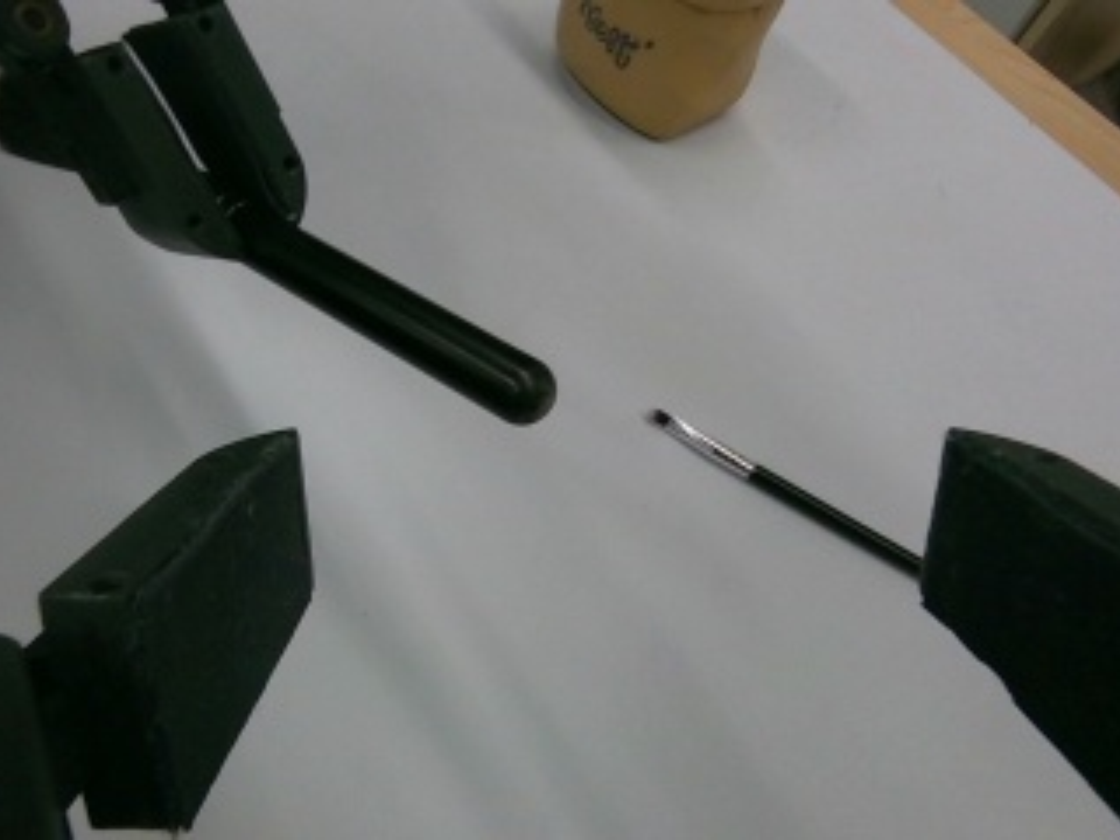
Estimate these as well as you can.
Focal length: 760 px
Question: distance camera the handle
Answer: 12.8 cm.

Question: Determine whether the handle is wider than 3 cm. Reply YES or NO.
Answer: NO.

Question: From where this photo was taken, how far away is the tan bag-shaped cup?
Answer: 28.3 cm.

